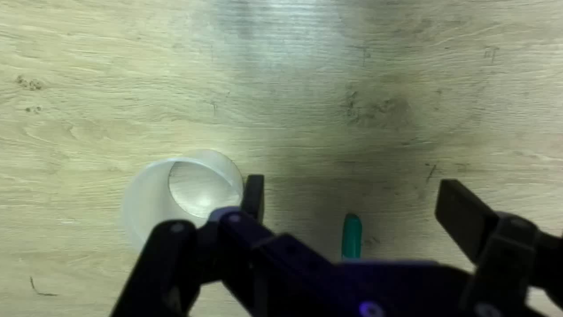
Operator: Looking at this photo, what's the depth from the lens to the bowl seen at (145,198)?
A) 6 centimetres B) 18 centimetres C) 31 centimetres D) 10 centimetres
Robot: C)
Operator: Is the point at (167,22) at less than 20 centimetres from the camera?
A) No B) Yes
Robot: A)
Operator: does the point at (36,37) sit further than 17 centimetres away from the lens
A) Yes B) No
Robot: A)
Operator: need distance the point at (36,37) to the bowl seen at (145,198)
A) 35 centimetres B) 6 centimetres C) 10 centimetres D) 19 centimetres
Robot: D)
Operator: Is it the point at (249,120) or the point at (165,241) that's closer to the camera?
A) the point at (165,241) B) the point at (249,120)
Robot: A)
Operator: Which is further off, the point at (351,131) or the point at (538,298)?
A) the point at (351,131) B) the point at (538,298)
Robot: B)
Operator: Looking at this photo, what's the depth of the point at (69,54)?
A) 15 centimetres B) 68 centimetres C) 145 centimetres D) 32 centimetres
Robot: D)
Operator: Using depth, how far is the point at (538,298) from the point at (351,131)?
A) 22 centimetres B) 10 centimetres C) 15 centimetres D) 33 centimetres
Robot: D)
